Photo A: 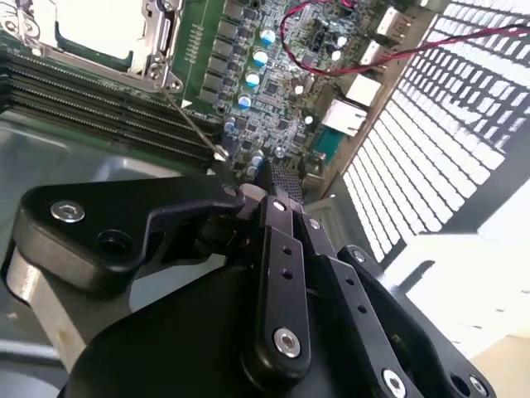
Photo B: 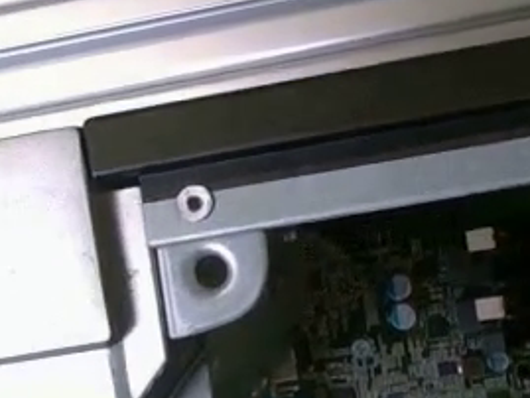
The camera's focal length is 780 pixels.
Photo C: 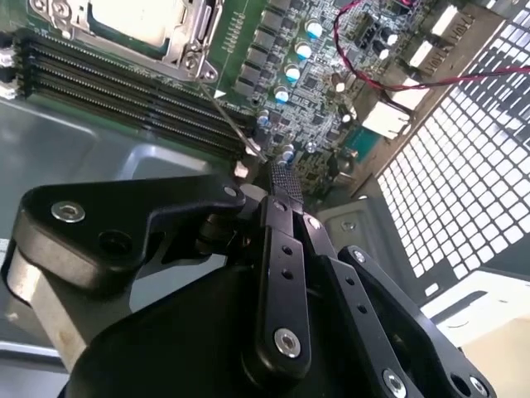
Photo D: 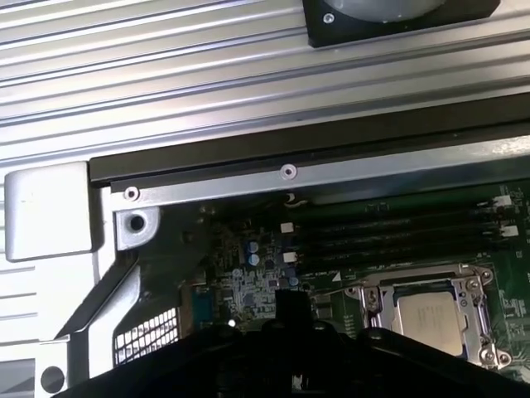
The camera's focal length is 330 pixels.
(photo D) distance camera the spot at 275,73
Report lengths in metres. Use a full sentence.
From where the picture was taken, the spot at 275,73 is about 0.285 m away.
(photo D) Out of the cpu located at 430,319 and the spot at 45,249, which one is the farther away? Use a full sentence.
Between the cpu located at 430,319 and the spot at 45,249, the object deeper in the scene is the cpu located at 430,319.
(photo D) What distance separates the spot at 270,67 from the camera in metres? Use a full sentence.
The camera is separated from the spot at 270,67 by 0.286 m.
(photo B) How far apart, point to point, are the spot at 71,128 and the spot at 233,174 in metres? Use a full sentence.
The straight-line distance between the spot at 71,128 and the spot at 233,174 is 0.022 m.
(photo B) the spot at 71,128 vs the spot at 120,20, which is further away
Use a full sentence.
As for the spot at 71,128 and the spot at 120,20, the farther away is the spot at 120,20.
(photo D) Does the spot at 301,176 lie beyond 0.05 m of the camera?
Yep
